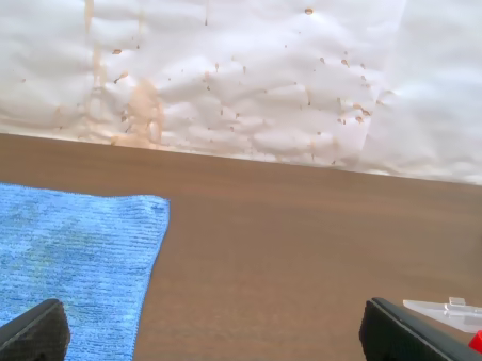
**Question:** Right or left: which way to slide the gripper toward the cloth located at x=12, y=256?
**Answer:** left

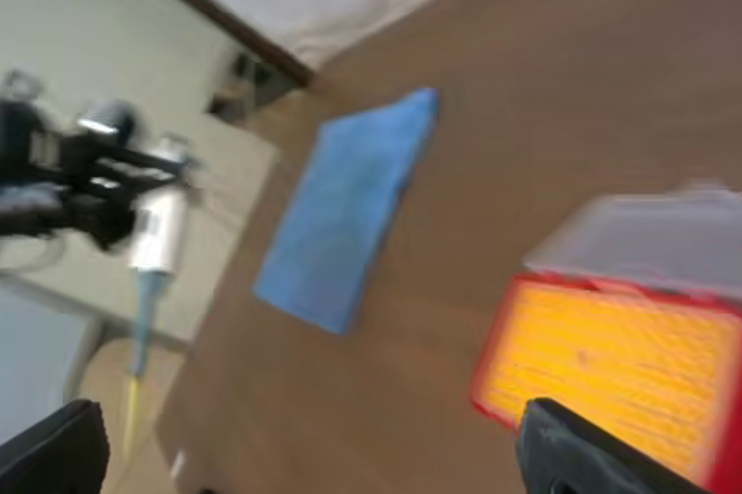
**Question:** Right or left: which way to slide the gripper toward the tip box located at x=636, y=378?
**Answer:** right

